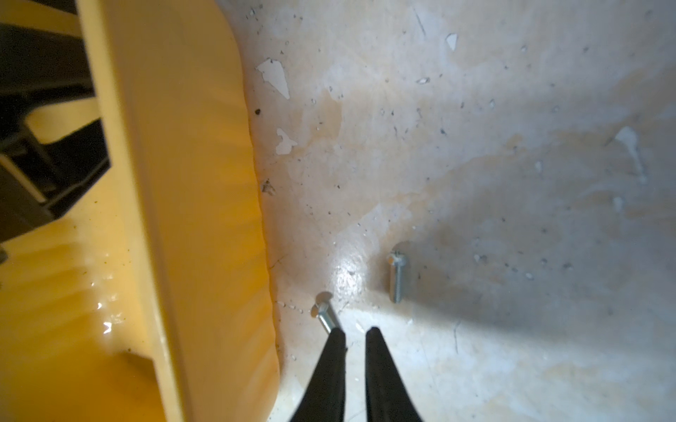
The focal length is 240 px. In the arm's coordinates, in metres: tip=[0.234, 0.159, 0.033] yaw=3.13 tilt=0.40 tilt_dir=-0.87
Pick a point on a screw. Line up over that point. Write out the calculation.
Screw: at (398, 260)
Where the gripper would land: (356, 306)
Error right in the picture ≈ 0.020 m
Error up in the picture ≈ 0.026 m
Picture right, in the arm's axes = (cos(yaw), sin(yaw)) = (cos(3.13), sin(3.13)) = (-1.000, 0.012)
Picture up, in the arm's axes = (-sin(yaw), cos(yaw)) = (-0.012, -1.000)
Move = error right · picture right + error up · picture up = 0.020 · (-1.000, 0.012) + 0.026 · (-0.012, -1.000) = (-0.020, -0.026) m
New position = tip + move = (0.234, 0.159) + (-0.020, -0.026) = (0.214, 0.133) m
Distance to move = √((-0.020)² + (-0.026)²) = 0.033 m
Lined up already (within 0.02 m)? 0.033 ≥ 0.02, so no
